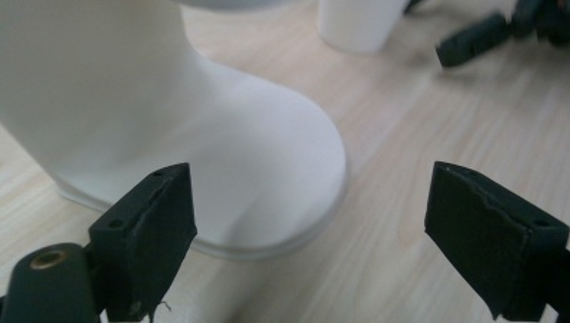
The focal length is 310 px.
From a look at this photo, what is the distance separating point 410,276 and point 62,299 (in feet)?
0.431

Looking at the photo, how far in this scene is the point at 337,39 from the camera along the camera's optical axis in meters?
0.223

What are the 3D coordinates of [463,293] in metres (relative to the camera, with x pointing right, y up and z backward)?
(0.078, -0.058, -0.137)

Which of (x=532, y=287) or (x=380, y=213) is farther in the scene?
(x=380, y=213)

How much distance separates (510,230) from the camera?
0.066 m

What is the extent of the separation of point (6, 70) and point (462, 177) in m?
0.152

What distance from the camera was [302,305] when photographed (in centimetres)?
12.7

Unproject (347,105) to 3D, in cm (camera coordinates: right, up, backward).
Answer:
(3.9, 3.5, -19.5)

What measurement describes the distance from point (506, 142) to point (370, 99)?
8.7 cm

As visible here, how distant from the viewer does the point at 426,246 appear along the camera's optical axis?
0.147 m

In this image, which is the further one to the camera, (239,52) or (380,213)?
(239,52)

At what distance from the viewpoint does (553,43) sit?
0.863 feet

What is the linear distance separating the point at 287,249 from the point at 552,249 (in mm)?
96

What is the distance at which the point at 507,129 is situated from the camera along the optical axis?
19.9 centimetres

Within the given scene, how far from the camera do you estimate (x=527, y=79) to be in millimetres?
233

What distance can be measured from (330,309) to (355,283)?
0.61 inches

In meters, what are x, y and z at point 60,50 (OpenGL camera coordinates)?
(-0.087, 0.043, -0.118)

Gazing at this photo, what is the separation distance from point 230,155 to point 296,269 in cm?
6.2

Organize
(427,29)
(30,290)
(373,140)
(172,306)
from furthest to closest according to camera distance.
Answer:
(427,29) → (373,140) → (172,306) → (30,290)

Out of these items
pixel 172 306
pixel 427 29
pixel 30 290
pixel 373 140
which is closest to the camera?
pixel 30 290

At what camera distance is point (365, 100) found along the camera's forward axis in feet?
0.653

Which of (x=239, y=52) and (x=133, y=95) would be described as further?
(x=239, y=52)

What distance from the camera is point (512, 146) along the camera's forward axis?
191mm
